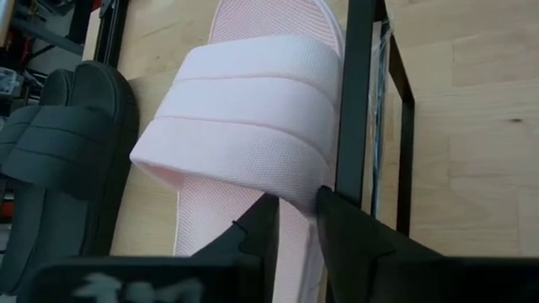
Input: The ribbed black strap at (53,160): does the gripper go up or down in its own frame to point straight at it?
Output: For pointing at the ribbed black strap at (53,160), the required vertical shift in the end effector's frame is down.
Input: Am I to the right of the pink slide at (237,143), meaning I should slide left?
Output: yes
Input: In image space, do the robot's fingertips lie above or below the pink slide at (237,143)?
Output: The robot's fingertips appear below the pink slide at (237,143) in the picture.
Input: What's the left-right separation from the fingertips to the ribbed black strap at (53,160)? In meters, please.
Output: 0.178 meters to the left to line up with the ribbed black strap at (53,160).
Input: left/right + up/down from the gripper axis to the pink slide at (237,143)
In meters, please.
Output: In the end effector's frame, pointing the fingers straight at the pink slide at (237,143) calls for a shift of 0.024 meters to the left and 0.020 meters up.
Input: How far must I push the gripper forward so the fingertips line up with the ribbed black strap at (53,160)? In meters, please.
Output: 0.095 meters in the pointing direction.
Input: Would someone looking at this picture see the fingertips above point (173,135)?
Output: No.
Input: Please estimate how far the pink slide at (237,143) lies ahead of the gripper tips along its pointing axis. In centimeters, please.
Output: 1.0 centimeters along the approach axis.
